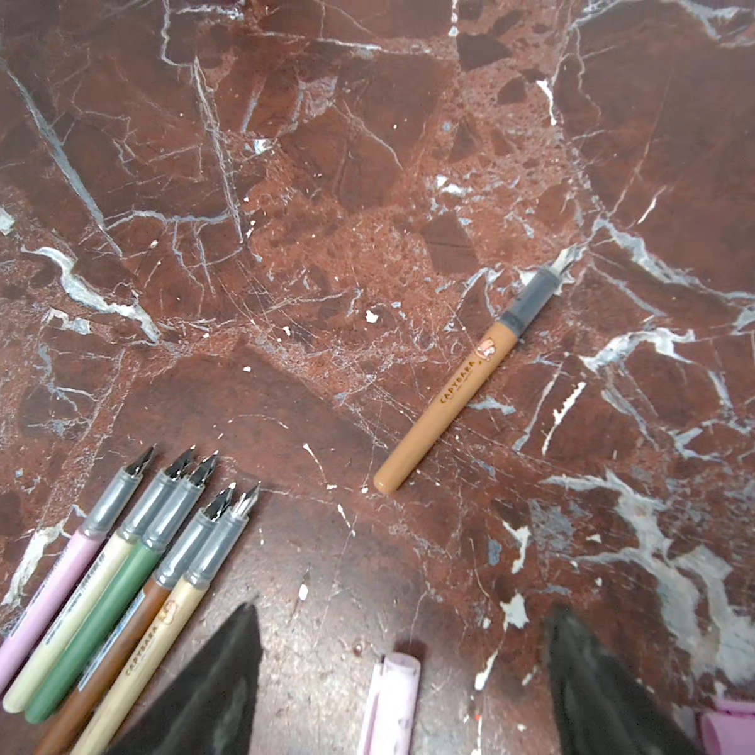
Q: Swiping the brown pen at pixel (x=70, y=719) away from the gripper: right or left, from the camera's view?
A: left
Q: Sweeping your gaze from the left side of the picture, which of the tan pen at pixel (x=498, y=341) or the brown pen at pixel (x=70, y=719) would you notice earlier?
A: the brown pen
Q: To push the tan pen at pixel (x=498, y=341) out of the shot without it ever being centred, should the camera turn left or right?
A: left
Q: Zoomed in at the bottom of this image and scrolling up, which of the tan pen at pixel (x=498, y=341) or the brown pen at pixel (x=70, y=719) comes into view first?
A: the brown pen
